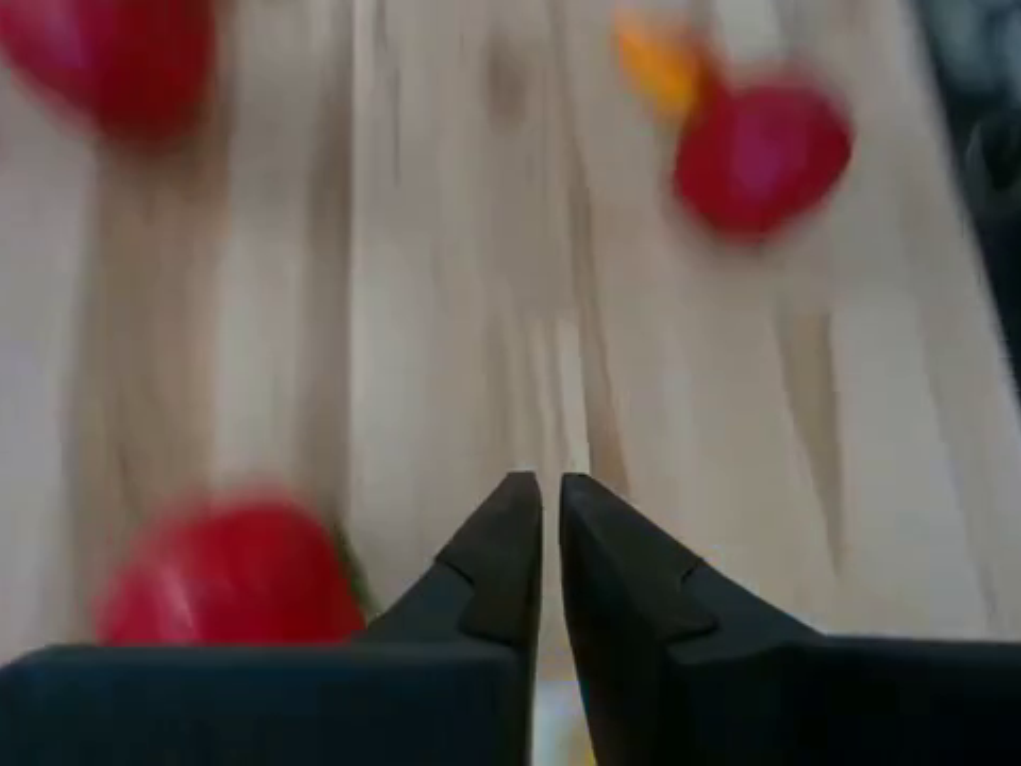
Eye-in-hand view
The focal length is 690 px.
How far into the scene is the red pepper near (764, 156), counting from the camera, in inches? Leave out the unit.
10.1

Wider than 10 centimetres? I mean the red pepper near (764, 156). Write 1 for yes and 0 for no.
0

